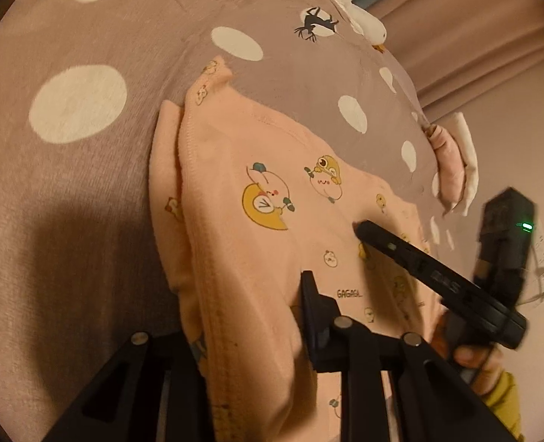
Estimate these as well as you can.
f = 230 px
Question: Looking at this photo, is the small peach garment seen at 250,237 or pixel 390,113 farther from where the picture was taken?
Answer: pixel 390,113

Question: Straight-line distance, the small peach garment seen at 250,237 to pixel 176,81? In millimetres, please. Number only.
Answer: 130

Question: Verify: pixel 232,52 has smaller depth from the camera than pixel 318,80.
Answer: Yes.

Question: In this picture, how far from the camera is pixel 176,81? In millimetres, please. Number only.
Answer: 135

Question: Tell me the distance from the camera to pixel 109,106. In millimetres, please. Number only.
Answer: 99

Question: Which one is more distant from the lens: pixel 260,416 or pixel 327,127?
Answer: pixel 327,127

